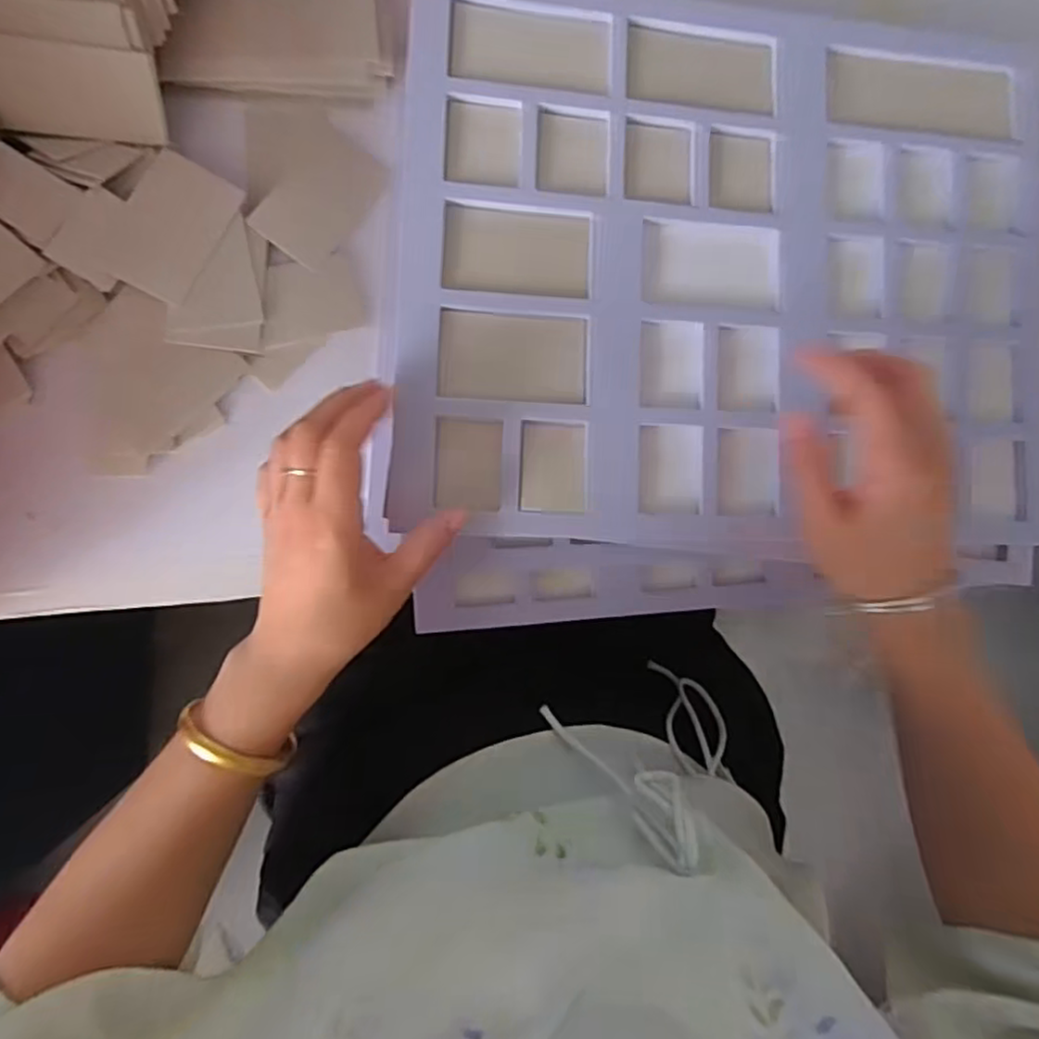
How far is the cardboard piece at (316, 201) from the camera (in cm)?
45.7
